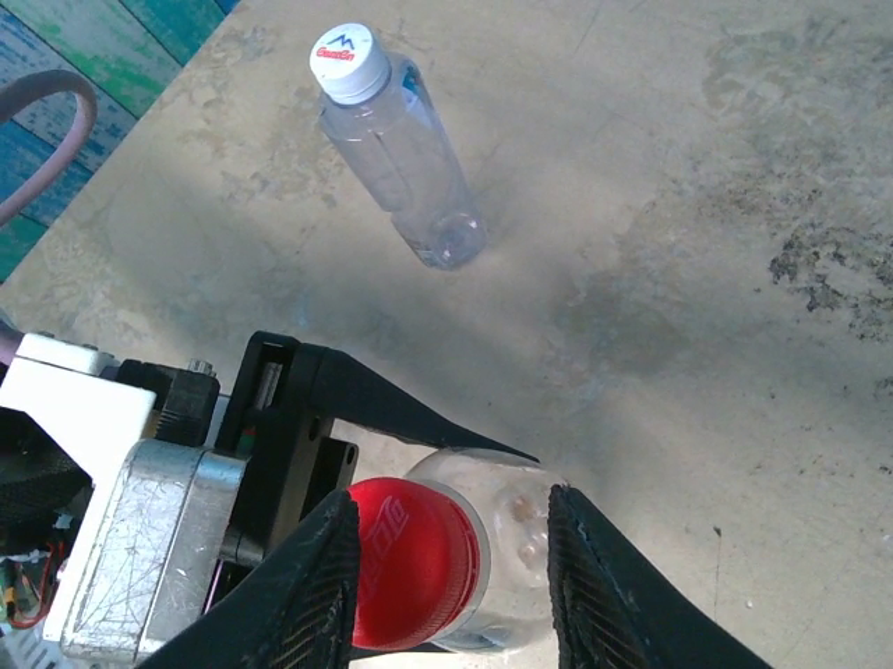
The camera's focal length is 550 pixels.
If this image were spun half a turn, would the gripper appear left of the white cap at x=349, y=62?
yes

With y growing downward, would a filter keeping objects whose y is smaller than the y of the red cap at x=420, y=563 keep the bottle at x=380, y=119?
yes

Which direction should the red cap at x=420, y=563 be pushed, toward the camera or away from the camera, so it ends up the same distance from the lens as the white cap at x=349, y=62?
away from the camera

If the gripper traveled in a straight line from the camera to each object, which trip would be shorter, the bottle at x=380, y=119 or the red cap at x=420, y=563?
the red cap

